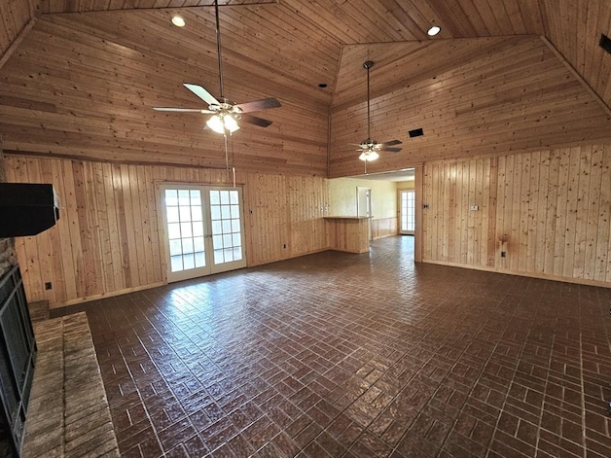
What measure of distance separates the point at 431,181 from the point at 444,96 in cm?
193

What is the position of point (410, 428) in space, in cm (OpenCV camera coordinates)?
(72, 137, 182)

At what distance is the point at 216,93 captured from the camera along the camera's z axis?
478 cm

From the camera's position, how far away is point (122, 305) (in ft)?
14.2

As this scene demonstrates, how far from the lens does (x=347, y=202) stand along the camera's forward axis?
9389 millimetres

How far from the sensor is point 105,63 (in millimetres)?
3694

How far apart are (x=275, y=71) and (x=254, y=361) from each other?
4.70 m

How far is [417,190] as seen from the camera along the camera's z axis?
657 centimetres

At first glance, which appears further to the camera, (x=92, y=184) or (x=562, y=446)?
(x=92, y=184)

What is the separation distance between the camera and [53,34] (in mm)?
3196

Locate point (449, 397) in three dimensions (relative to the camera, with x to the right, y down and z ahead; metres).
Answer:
(1.13, 1.32, 2.08)

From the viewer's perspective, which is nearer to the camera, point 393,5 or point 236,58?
point 393,5

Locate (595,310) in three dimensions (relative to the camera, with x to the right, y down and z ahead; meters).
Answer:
(3.90, 1.10, 3.53)

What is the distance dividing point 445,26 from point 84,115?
5.46 meters

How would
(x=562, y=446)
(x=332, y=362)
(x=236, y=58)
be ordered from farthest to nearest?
(x=236, y=58), (x=332, y=362), (x=562, y=446)

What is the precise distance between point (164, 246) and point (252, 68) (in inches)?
148

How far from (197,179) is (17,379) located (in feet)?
14.5

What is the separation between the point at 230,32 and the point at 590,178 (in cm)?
625

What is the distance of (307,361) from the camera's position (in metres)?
2.64

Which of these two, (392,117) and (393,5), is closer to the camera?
(393,5)

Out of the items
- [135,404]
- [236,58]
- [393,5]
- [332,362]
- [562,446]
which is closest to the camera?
[562,446]

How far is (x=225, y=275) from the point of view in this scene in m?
5.98

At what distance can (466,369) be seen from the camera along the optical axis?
242 centimetres
